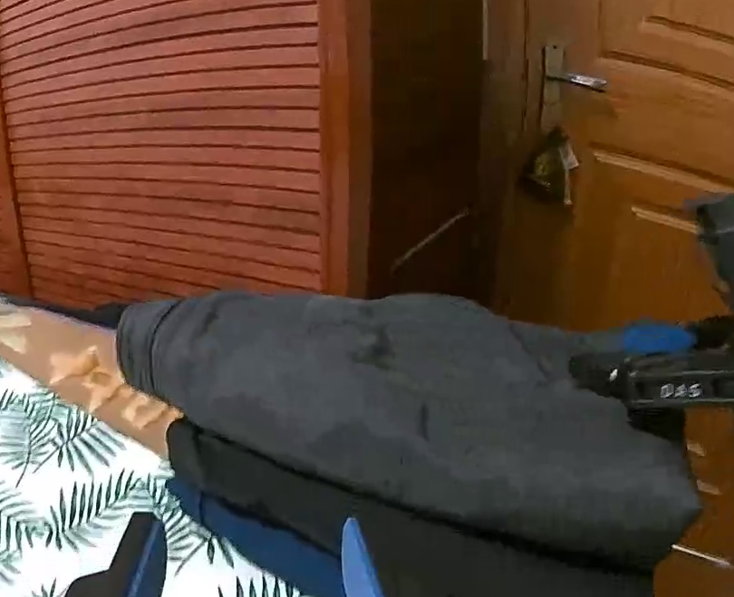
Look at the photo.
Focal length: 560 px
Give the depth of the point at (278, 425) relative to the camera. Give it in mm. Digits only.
311
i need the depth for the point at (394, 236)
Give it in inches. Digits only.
27
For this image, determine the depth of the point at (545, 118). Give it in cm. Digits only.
97
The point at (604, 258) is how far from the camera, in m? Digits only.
1.02
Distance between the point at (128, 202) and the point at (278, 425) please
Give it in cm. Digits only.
60
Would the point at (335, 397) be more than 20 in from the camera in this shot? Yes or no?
no
